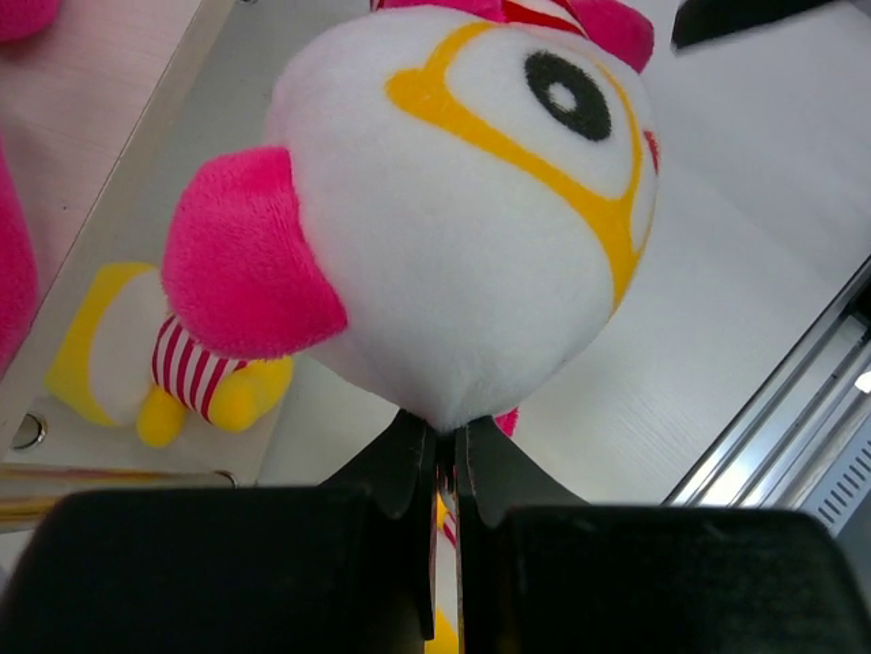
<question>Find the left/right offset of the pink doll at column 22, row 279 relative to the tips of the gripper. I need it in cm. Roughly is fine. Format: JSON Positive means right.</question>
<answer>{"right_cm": -11}</answer>
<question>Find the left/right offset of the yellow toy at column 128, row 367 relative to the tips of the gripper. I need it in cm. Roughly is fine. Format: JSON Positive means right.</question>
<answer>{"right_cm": -22}</answer>
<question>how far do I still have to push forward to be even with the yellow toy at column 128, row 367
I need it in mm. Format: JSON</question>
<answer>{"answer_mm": 130}</answer>
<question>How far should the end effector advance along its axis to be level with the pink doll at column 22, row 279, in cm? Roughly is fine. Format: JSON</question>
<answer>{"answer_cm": 2}</answer>
